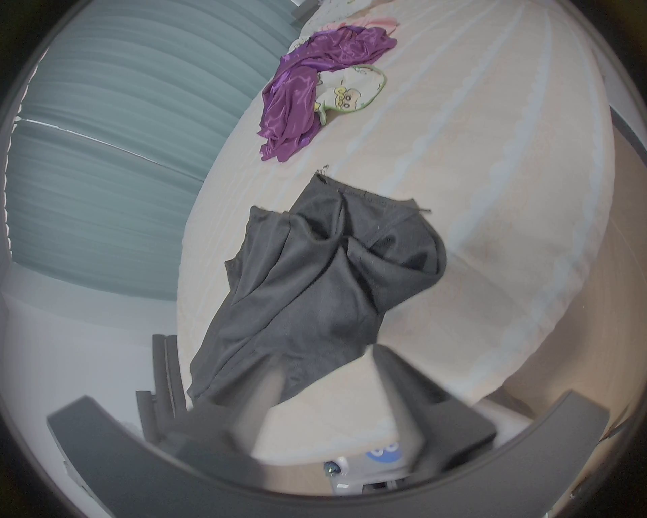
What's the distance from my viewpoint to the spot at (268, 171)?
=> Roughly 31.3cm.
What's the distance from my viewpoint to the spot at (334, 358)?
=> Roughly 13.1cm.
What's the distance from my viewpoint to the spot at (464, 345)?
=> Roughly 8.6cm.
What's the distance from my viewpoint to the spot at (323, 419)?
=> Roughly 13.1cm.
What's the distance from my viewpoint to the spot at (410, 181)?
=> Roughly 13.5cm.
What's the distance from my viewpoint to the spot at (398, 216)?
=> Roughly 12.3cm.
